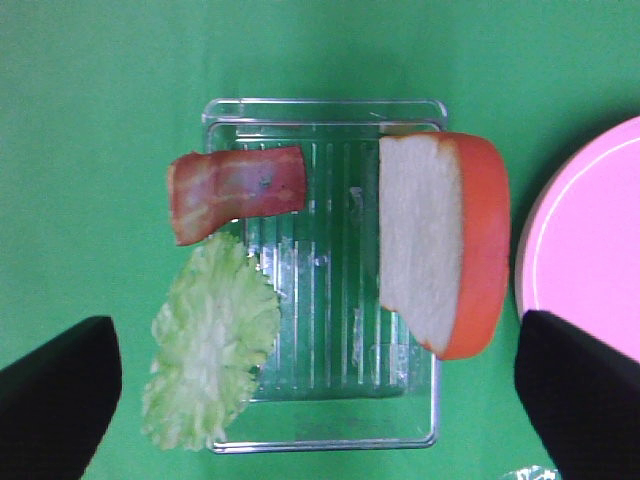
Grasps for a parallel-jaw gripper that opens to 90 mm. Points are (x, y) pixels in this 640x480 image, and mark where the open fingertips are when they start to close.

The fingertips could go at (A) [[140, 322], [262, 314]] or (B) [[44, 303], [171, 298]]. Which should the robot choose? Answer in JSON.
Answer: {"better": "A", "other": "finger_hits_object"}

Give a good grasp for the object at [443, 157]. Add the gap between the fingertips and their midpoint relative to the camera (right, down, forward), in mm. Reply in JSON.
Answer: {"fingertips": [[139, 233], [253, 225]], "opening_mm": 59, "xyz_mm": [-64, 6, 259]}

